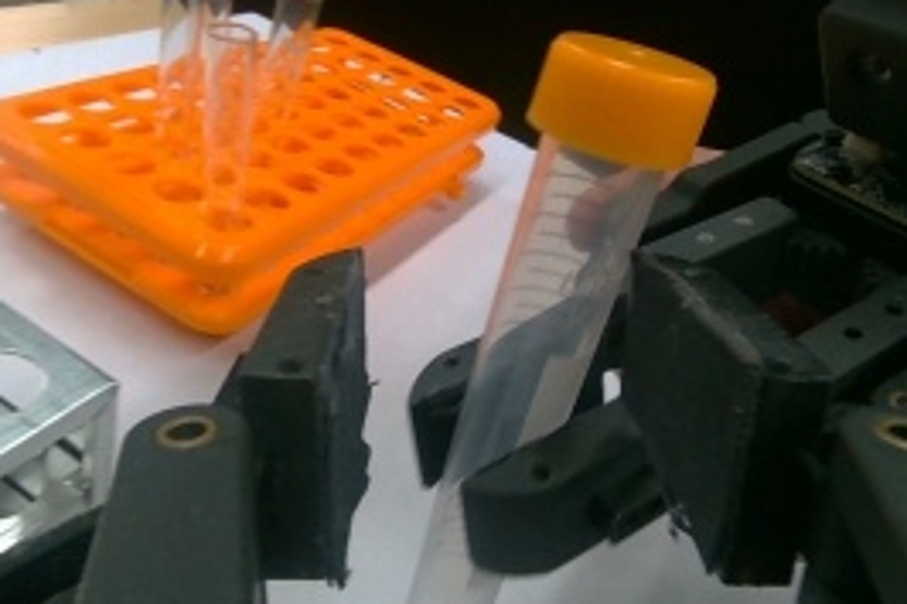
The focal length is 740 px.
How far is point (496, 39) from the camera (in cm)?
112.7
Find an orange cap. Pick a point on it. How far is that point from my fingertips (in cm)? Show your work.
Where the fingertips would meet: at (487, 313), depth ≈ 11.2 cm
Orange cap: at (622, 104), depth ≈ 8.9 cm
Ahead = object depth - fingertip depth = 8.9 - 11.2 = -2.3 cm
Right of the fingertips ≈ 1.4 cm
Down from the fingertips ≈ -2.6 cm
Total distance = √(ahead² + right² + down²) = √((-2.3)² + 1.4² + (-2.6)²) = 3.7 cm
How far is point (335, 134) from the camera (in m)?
0.34
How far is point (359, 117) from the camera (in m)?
0.36
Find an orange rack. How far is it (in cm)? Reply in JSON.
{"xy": [369, 151], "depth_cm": 33.2}
